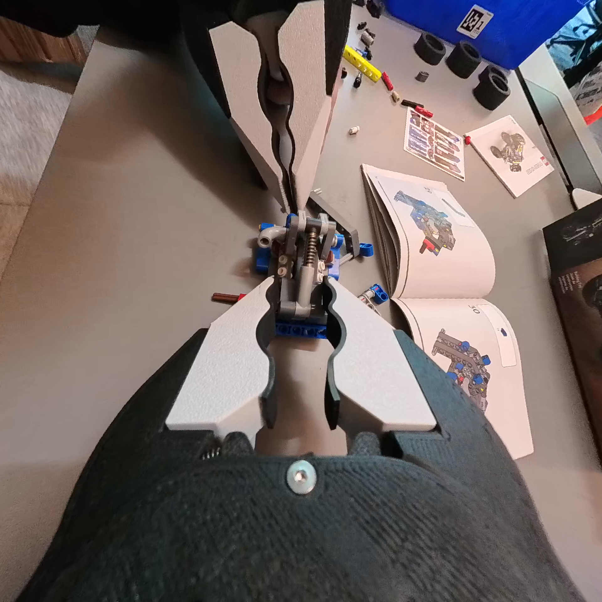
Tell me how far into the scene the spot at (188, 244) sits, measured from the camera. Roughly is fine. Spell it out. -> six inches
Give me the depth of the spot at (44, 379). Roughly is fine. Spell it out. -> five inches
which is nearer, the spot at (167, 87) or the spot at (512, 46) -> the spot at (167, 87)
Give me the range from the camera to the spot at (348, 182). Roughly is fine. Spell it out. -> nine inches
